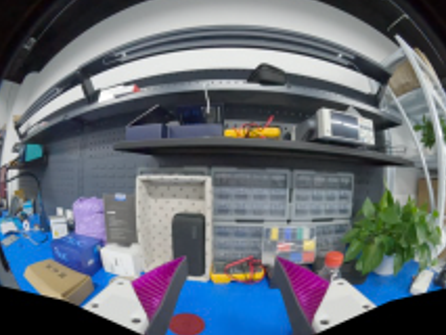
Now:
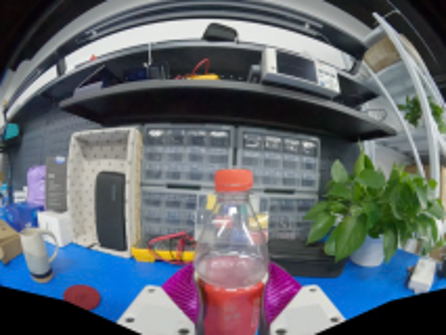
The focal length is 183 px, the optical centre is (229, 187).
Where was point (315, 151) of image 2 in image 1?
[350, 185]
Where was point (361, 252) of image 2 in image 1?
[379, 266]
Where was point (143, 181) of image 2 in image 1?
[214, 217]
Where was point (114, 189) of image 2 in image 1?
[194, 229]
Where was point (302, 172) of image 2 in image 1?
[340, 203]
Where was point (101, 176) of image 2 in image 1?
[178, 218]
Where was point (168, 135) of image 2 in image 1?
[235, 178]
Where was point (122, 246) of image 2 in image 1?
[200, 272]
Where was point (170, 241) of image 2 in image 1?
[241, 265]
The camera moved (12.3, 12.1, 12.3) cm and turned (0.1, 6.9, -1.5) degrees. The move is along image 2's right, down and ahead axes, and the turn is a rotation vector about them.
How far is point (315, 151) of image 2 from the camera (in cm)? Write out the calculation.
Same point in image 1: (350, 185)
Lens distortion: too large to triangulate
Depth ~ 54.3 cm
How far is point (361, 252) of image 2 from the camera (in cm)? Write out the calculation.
Same point in image 1: (379, 266)
Lens distortion: too large to triangulate
Depth ~ 40.7 cm
